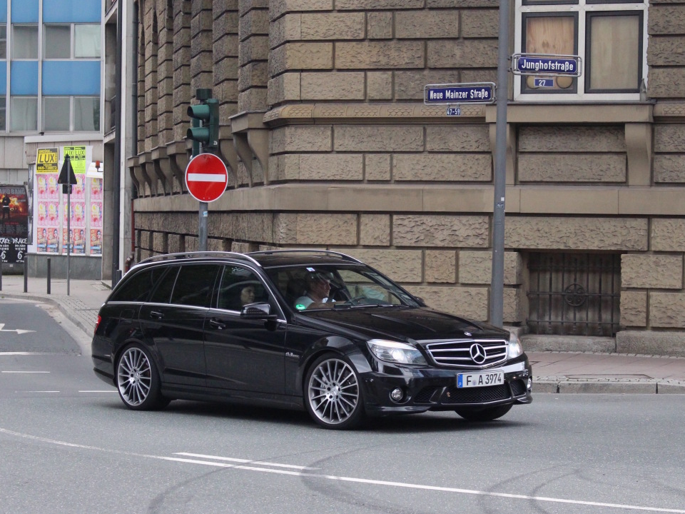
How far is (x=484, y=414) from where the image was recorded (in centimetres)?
1079

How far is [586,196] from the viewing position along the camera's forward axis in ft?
54.0

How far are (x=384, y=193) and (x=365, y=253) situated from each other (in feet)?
2.73

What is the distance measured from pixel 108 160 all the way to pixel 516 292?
24.0 metres

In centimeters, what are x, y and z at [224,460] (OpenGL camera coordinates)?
(-79, -136, -875)

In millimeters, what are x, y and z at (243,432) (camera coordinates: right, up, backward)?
(-775, -1380, -10210)

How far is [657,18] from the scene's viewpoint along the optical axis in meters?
16.1

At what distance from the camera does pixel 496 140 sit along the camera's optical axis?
49.0ft

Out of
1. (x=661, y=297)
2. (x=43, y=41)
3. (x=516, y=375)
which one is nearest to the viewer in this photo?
(x=516, y=375)

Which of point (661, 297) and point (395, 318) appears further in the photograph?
point (661, 297)

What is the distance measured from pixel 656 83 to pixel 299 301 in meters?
7.45

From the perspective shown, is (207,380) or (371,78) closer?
(207,380)

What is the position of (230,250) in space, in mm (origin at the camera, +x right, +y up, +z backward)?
(-1846, 112, -21539)

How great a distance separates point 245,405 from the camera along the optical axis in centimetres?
1209

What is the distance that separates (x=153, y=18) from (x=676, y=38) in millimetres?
17825

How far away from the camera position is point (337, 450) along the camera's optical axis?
910 cm

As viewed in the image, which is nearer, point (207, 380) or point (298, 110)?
point (207, 380)

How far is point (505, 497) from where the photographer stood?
725cm

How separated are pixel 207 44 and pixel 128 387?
13540 millimetres

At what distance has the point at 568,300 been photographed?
55.9 feet

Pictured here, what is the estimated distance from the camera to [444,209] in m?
17.0

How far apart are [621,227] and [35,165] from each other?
2719cm

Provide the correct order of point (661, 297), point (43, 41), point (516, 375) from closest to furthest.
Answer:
1. point (516, 375)
2. point (661, 297)
3. point (43, 41)
